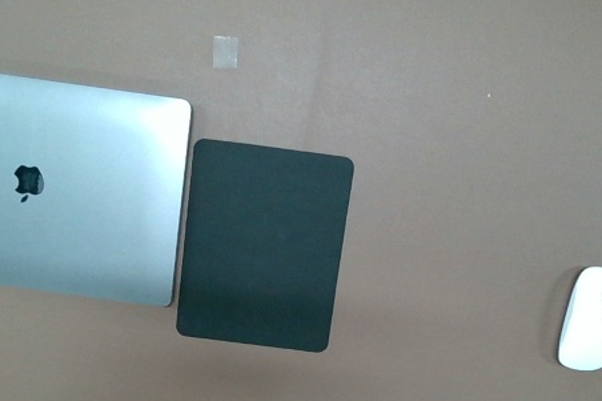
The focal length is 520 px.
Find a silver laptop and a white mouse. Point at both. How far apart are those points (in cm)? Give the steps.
Silver laptop: at (35, 184), depth ≈ 51.2 cm
White mouse: at (594, 321), depth ≈ 52.8 cm
Difference across the image ≈ 58.5 cm
Depth difference = 52.8 - 51.2 = 1.6 cm
Total distance = √(difference across the image² + depth difference²) = √(58.5² + 1.6²) = 58.5 cm
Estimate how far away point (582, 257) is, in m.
0.54
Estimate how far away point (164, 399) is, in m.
0.56
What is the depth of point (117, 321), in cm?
54.9
